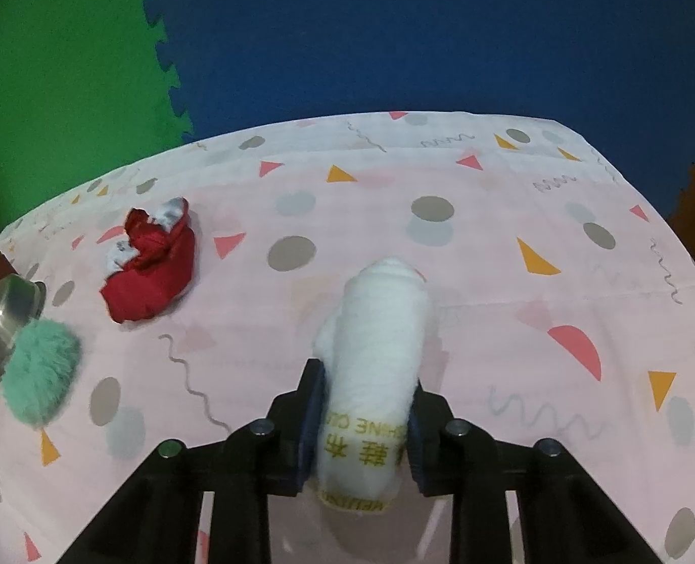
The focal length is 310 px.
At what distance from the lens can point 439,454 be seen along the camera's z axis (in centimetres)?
6.8

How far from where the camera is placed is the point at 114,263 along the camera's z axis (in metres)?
0.167

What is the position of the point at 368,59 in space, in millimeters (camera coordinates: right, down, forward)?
(23, -267, 304)

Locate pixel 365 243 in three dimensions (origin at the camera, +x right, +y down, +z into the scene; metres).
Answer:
(0.011, -0.025, 0.196)

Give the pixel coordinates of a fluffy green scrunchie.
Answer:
[41,371]

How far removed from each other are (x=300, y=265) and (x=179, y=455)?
138 mm

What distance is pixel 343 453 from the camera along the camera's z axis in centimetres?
7.8

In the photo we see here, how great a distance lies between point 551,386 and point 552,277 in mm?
75

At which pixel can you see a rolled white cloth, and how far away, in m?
[379,330], 0.091 m

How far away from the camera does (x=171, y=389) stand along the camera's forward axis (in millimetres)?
139

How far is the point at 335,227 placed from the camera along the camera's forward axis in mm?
209

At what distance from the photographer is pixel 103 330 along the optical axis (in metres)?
0.168

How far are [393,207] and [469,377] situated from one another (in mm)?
133

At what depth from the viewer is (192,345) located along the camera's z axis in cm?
15.6

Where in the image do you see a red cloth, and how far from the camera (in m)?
(157, 270), 0.169 m

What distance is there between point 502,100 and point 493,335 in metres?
0.354

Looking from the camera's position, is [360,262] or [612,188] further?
[612,188]

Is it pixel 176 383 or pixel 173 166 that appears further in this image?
pixel 173 166

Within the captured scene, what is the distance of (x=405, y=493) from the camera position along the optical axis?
0.101 m

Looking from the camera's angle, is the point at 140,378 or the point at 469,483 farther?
the point at 140,378

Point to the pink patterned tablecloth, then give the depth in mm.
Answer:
(566, 290), 155 mm
